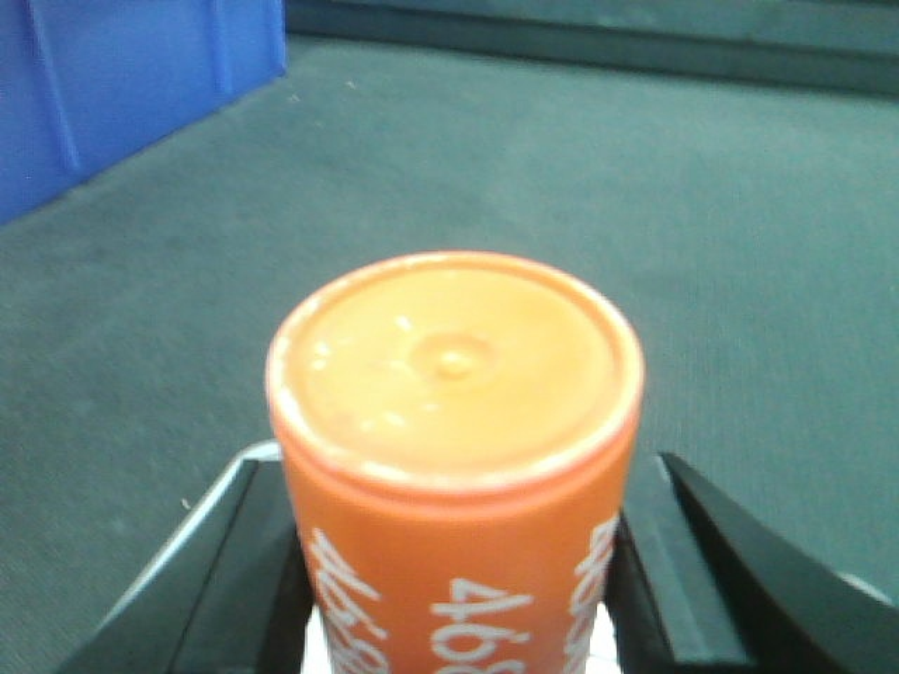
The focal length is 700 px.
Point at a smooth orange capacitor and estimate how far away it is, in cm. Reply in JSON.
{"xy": [457, 392], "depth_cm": 7.5}
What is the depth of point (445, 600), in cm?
7.1
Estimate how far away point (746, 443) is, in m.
0.292
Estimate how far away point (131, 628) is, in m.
0.070
